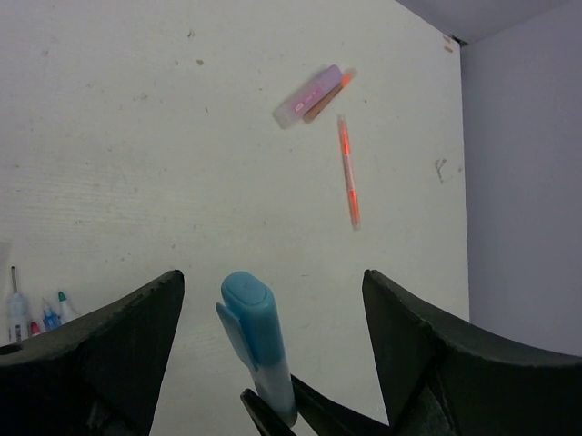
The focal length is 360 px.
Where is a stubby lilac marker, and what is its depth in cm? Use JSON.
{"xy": [328, 79], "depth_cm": 43.5}
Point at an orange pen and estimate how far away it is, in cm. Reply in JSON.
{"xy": [344, 140], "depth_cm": 46.6}
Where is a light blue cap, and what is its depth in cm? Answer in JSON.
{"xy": [249, 318], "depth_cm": 12.8}
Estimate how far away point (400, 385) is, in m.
0.10
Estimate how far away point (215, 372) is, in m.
0.34
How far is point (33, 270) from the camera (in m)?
0.26
